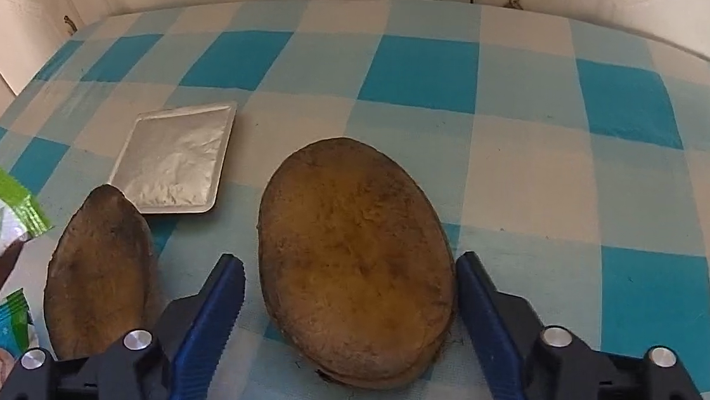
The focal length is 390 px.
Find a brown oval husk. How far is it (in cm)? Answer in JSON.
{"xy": [355, 261], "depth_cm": 11.5}
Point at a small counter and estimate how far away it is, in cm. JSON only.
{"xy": [634, 199], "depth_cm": 13.0}
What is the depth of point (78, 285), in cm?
11.1
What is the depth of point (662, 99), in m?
0.16
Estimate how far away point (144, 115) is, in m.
0.19
